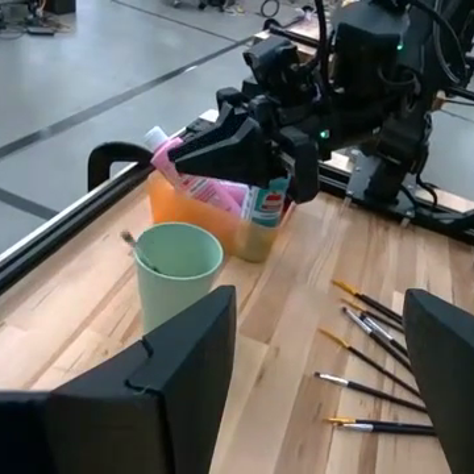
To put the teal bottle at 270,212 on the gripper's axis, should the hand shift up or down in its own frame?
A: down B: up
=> A: down
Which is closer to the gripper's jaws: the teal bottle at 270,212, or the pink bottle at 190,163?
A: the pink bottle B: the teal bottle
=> A: the pink bottle
